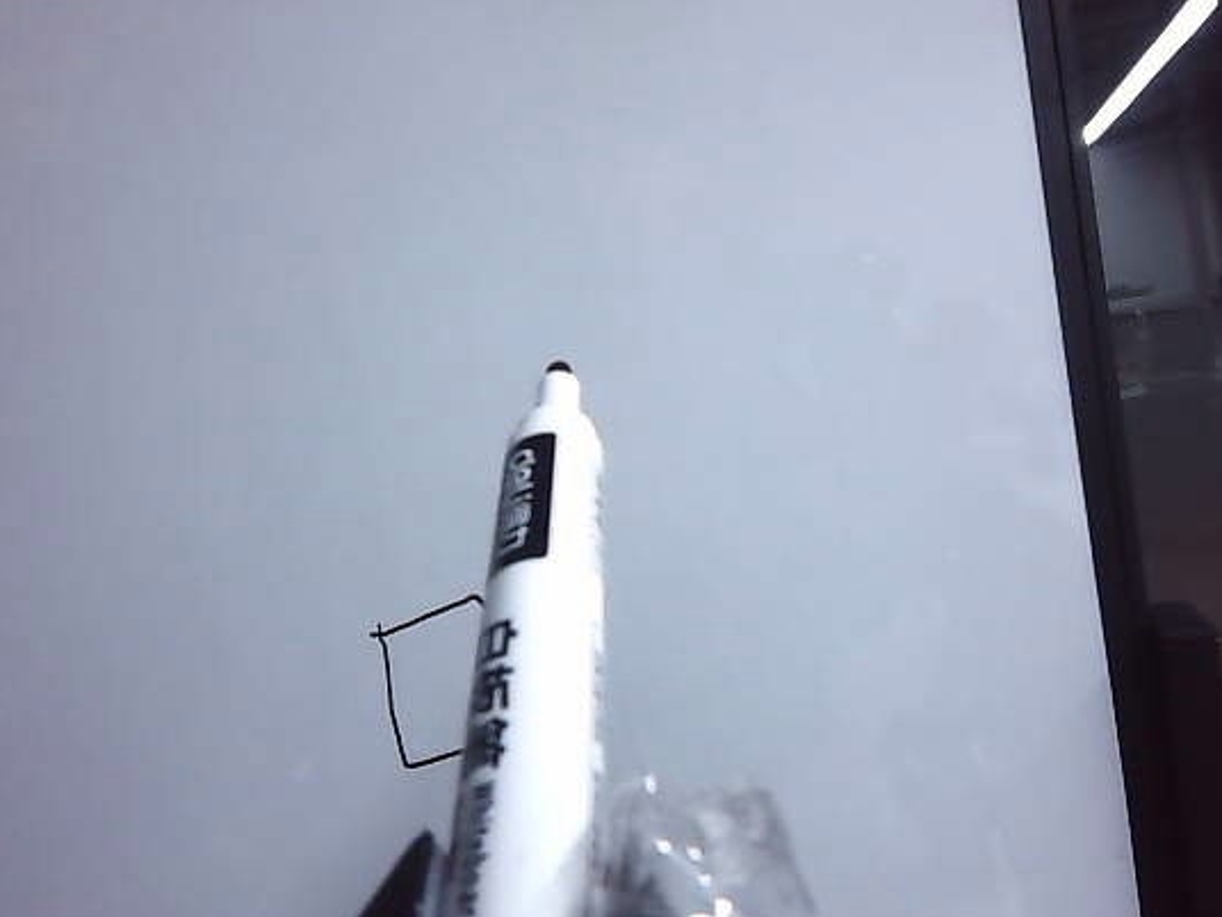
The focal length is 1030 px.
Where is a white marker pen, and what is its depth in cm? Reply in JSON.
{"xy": [514, 897], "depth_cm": 8.6}
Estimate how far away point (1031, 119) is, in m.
0.388
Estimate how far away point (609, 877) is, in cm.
8.8
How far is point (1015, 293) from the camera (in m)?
0.390
